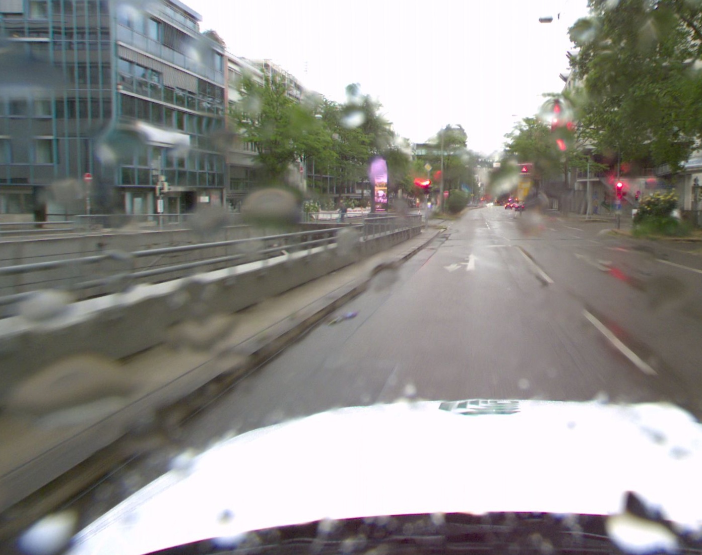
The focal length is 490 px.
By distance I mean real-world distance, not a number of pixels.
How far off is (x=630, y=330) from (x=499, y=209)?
176 feet

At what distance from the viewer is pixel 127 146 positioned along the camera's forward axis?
40795 millimetres

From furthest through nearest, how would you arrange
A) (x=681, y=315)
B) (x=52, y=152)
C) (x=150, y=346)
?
1. (x=52, y=152)
2. (x=681, y=315)
3. (x=150, y=346)

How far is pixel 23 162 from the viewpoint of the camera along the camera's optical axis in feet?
134

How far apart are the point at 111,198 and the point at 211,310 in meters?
33.5

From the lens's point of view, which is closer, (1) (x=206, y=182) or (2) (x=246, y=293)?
(2) (x=246, y=293)

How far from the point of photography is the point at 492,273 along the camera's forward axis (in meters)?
11.5

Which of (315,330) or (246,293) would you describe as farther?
(246,293)

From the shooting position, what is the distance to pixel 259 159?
2040 inches

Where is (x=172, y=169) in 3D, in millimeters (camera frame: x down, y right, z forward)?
(-8533, -13275, 41779)

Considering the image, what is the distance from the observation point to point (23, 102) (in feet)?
138

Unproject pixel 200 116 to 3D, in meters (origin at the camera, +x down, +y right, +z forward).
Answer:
(-13.75, -12.31, 44.81)

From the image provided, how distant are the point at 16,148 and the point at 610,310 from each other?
43.8 m

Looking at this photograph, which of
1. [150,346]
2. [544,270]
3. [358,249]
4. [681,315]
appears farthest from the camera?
[358,249]

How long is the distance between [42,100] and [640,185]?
4826 centimetres

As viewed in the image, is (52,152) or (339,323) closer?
(339,323)

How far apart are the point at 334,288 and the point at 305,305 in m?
1.71

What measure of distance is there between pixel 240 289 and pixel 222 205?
44.6m

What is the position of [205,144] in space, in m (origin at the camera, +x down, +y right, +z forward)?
(-11.66, -12.19, 46.06)

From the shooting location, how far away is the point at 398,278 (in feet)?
37.3

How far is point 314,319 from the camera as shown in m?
7.07

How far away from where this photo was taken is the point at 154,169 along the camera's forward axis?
111ft

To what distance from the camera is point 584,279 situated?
10013 mm
